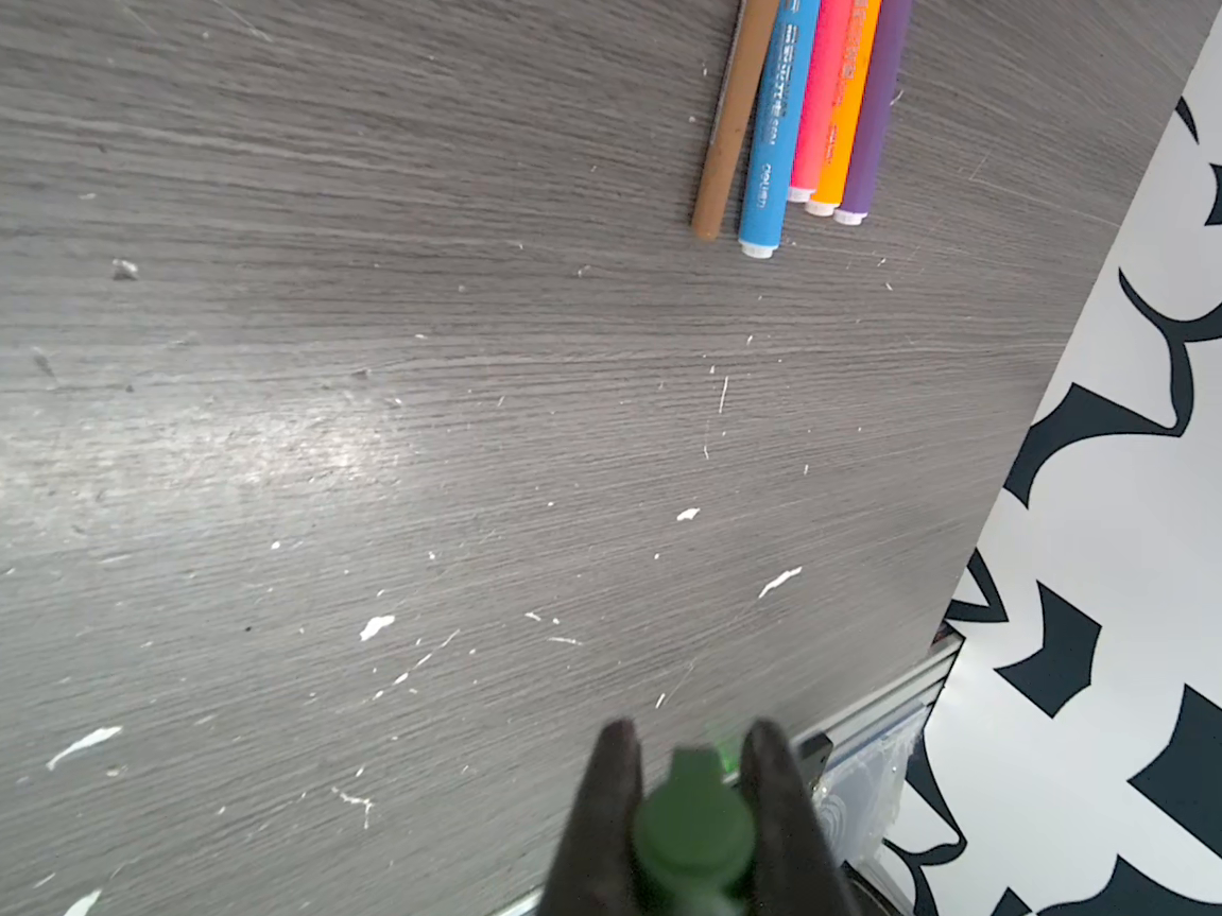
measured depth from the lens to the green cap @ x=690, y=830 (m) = 0.076
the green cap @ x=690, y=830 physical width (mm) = 13
